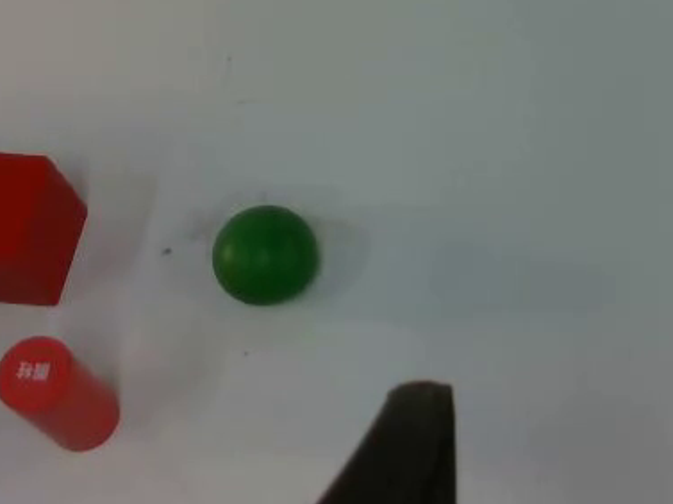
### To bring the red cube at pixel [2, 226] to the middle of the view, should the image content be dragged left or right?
right

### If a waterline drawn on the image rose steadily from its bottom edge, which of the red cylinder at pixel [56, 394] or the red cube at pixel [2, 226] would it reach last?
the red cube

